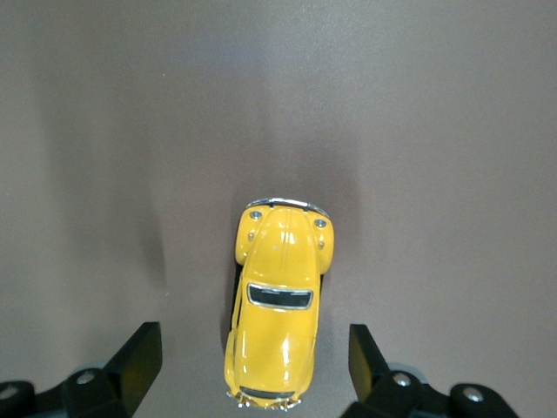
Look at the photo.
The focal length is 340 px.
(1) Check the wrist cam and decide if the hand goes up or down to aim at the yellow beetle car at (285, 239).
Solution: up
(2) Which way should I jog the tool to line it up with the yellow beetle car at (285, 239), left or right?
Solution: right
